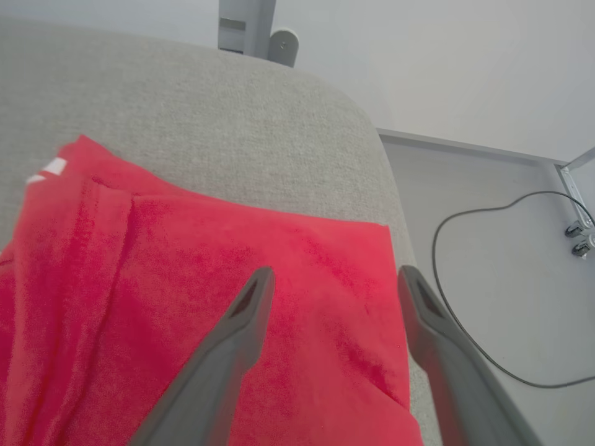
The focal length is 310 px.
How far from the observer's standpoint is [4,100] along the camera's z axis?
0.207 meters

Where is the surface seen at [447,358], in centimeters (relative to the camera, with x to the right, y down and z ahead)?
(3.5, 3.2, 6.8)

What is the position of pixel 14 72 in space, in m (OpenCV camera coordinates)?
(-0.195, -0.104, 0.219)

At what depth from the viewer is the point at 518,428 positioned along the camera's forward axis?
52 mm

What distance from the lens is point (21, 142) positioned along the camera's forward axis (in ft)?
0.645

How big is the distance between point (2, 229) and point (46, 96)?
10.1cm

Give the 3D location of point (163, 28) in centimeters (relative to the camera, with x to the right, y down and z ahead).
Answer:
(-16.5, -24.1, 38.8)

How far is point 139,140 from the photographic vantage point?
0.214 m

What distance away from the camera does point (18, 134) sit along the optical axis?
0.651 feet

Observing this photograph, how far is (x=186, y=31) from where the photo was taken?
1.309 feet

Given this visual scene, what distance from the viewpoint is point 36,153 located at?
0.196m

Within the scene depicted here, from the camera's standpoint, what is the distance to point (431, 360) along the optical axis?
0.242ft

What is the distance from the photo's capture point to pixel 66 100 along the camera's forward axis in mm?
218
